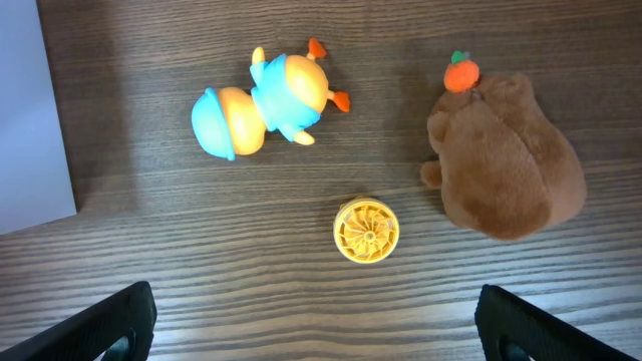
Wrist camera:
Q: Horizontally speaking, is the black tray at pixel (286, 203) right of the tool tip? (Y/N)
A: Not in this picture.
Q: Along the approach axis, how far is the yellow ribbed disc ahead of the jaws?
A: 0.140 meters.
